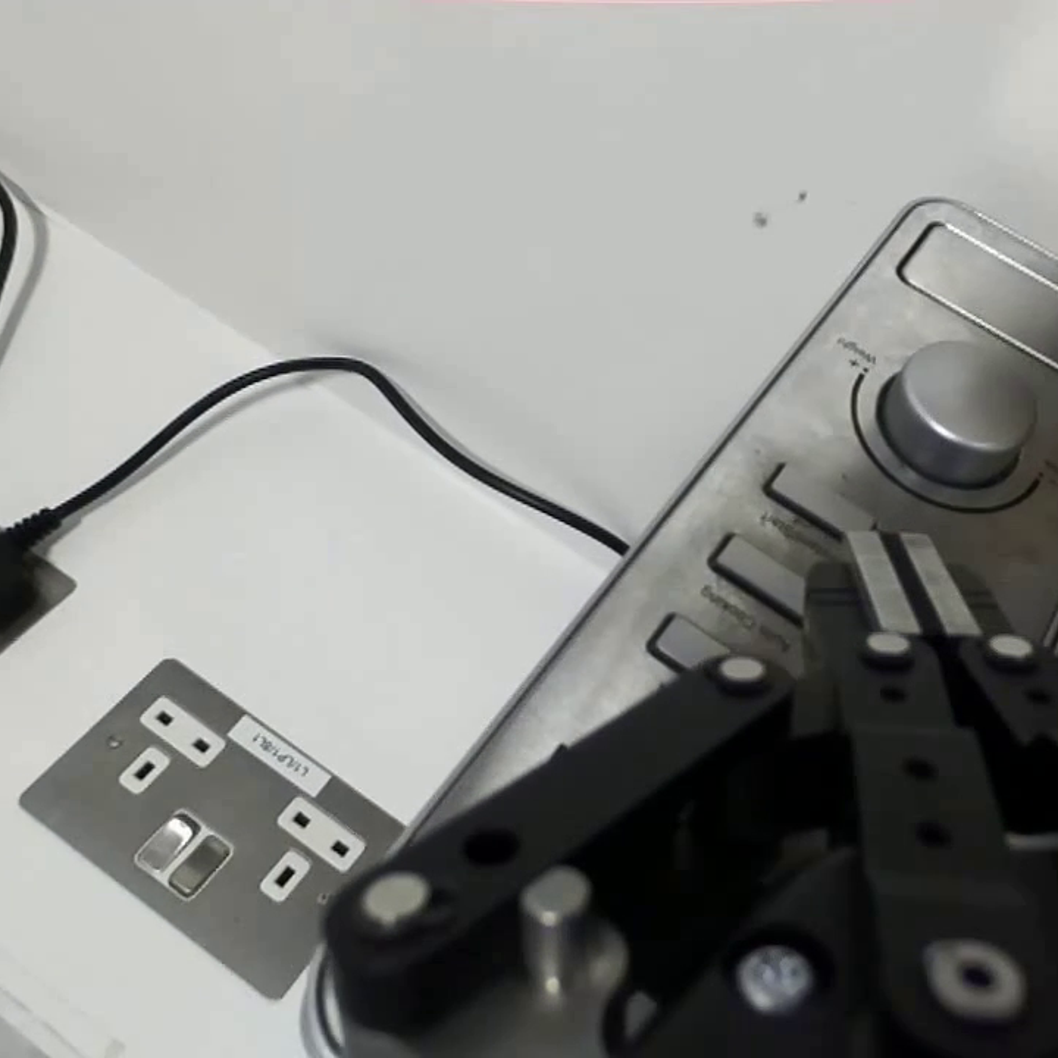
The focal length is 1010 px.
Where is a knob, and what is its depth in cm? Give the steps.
Pixel: (960, 412)
Edges: (895, 374), (1018, 459)
Size in the image = √((1018 - 895)² + (459 - 374)²) = 150 px
Actual size ≈ 3.1 cm
Distance from the camera = focal length · actual size / size in the image = 1010 · 3.1 / 150 = 20.9 cm
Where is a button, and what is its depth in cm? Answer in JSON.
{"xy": [754, 572], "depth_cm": 19.4}
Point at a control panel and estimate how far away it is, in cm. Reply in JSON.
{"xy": [600, 682], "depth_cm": 17.6}
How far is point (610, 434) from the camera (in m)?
0.453
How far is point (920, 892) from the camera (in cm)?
8.1
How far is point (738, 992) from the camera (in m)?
0.078
